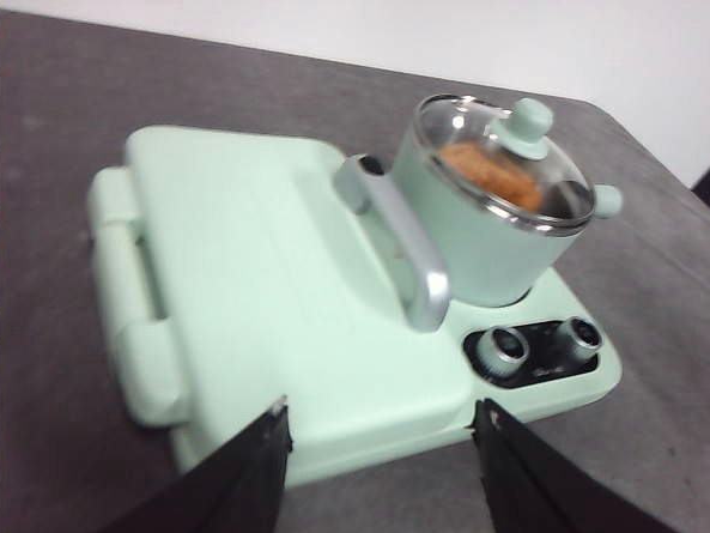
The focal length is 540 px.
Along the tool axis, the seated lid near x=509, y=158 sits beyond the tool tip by thirty-three centimetres.
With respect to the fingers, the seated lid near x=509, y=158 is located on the right.
